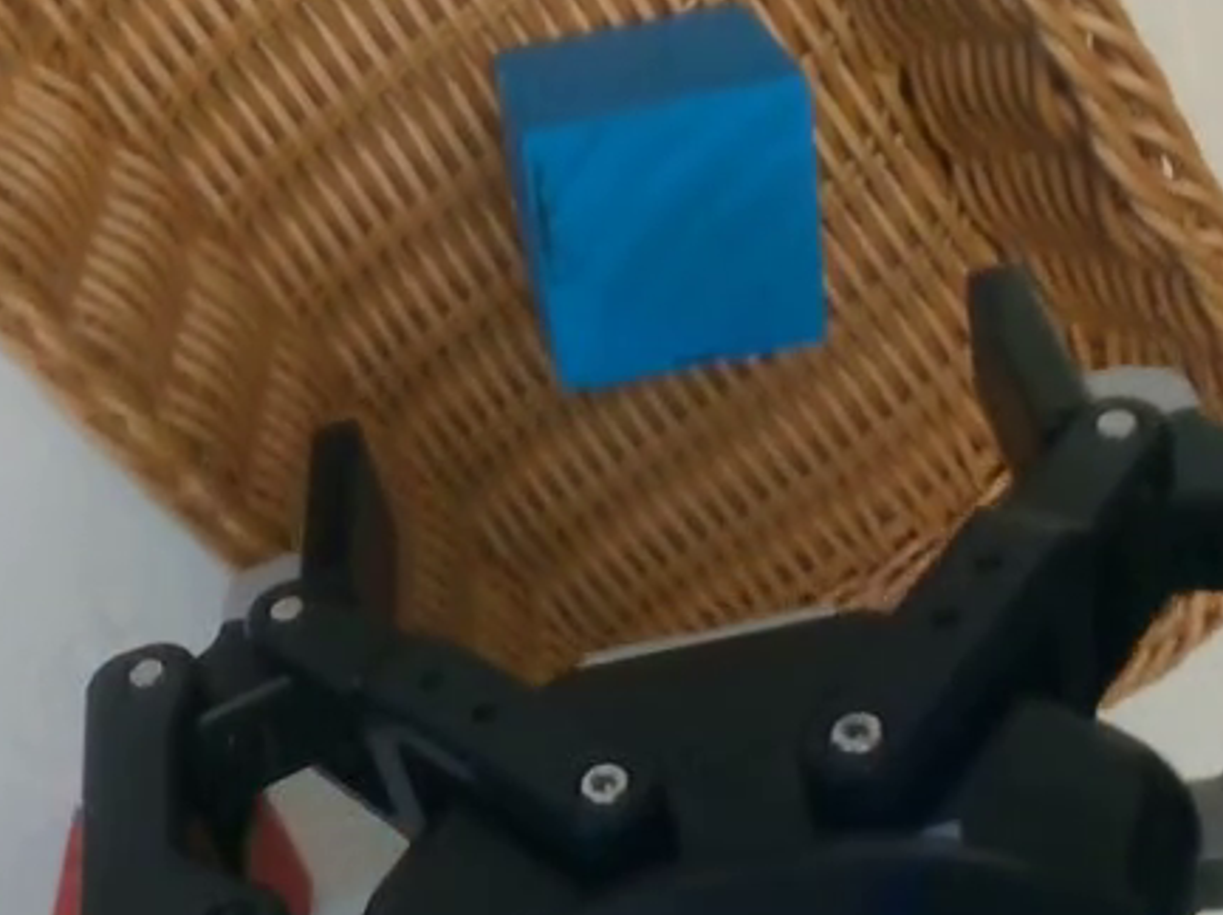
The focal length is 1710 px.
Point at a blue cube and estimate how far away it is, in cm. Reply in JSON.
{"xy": [659, 136], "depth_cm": 29.3}
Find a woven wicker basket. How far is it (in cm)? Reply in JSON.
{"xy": [187, 151], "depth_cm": 34.3}
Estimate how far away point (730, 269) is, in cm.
30.8
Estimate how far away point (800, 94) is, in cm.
29.1
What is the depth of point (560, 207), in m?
0.299
